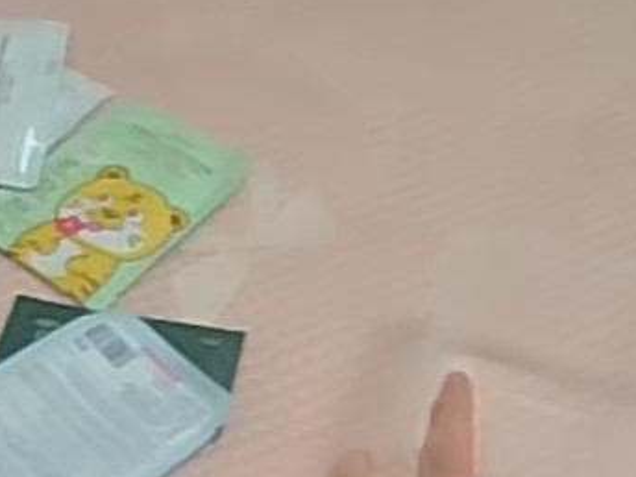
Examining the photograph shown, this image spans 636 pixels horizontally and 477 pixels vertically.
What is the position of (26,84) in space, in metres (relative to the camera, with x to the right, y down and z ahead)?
(-0.185, -0.098, 0.799)

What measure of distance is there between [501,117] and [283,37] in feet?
0.546

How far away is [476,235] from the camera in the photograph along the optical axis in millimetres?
754

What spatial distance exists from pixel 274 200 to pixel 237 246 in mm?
46

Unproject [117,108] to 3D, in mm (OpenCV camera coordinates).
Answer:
(-126, -82, 792)

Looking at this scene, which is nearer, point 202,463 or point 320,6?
point 202,463

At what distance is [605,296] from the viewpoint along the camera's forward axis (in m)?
0.724

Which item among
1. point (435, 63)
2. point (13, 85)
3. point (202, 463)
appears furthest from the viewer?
point (435, 63)

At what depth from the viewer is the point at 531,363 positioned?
694 mm

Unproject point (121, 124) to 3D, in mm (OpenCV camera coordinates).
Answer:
(-122, -71, 787)

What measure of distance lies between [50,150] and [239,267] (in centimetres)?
14.4

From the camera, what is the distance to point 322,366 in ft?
2.226

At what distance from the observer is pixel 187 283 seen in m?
0.711

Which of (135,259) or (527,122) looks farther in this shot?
(527,122)

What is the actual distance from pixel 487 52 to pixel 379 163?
0.143 meters

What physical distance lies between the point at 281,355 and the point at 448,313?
0.324 ft

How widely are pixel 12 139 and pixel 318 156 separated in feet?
0.625

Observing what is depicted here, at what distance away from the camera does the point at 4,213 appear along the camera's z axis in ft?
2.390

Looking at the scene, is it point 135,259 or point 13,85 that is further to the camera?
point 13,85

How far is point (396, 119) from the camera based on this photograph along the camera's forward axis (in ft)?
2.730

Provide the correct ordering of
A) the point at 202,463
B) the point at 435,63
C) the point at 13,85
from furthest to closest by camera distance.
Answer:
the point at 435,63 > the point at 13,85 > the point at 202,463

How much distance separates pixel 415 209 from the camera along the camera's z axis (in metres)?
0.766

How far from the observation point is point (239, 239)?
2.430ft
